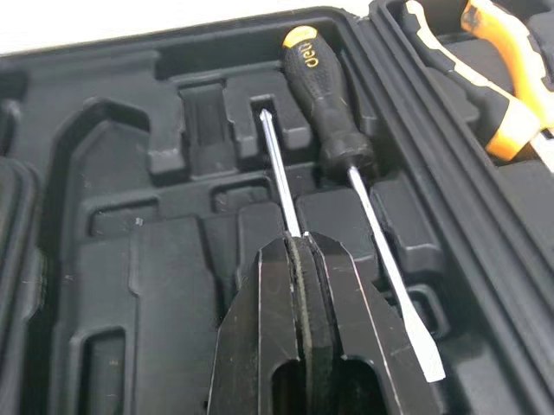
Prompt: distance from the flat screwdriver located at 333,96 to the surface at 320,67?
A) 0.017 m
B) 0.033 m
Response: A

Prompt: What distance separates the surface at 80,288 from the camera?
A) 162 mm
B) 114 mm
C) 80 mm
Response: B

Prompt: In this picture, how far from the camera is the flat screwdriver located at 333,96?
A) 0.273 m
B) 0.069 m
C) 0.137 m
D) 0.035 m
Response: C

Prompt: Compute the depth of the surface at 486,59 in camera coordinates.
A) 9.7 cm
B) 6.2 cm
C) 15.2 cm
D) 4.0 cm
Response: C

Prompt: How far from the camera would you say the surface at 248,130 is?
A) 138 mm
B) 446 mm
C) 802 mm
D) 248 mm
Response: A

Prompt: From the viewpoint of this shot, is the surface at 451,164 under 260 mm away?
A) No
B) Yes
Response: B

